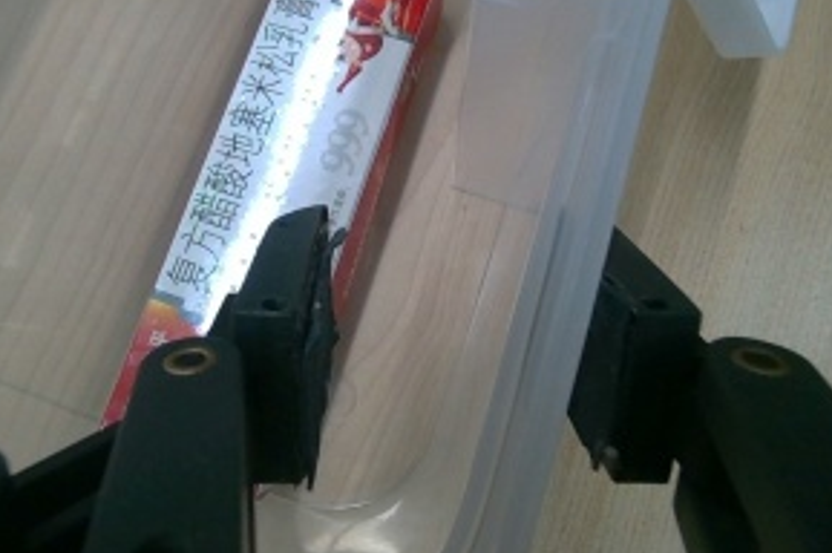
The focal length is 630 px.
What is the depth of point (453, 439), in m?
0.156
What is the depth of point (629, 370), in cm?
7.4
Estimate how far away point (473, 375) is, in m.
0.159
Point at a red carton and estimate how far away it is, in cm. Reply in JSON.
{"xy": [315, 113], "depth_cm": 15.2}
